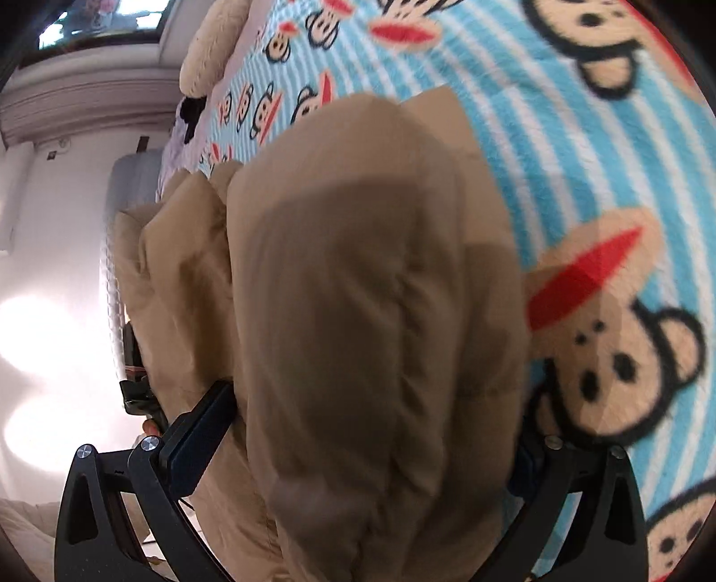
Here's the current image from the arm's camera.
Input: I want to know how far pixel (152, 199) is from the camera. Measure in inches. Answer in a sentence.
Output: Pixel (152, 199) is at a depth of 49.9 inches.
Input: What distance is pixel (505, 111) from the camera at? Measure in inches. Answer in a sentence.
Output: The camera sees pixel (505, 111) at a depth of 3.3 inches.
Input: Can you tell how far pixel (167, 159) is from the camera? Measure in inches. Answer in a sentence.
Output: Looking through the camera, pixel (167, 159) is about 44.6 inches away.
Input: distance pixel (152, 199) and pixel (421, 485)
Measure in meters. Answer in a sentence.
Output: The real-world distance between pixel (152, 199) and pixel (421, 485) is approximately 1.857 meters.
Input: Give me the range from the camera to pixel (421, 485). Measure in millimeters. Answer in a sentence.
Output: In this image, the depth of pixel (421, 485) is roughly 64 millimeters.
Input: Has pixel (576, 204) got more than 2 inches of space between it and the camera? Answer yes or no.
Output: yes
